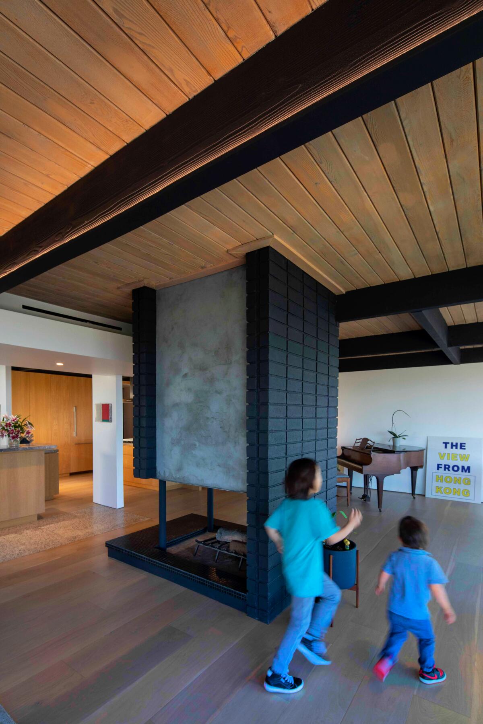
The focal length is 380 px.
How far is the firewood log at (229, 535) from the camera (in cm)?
378.9
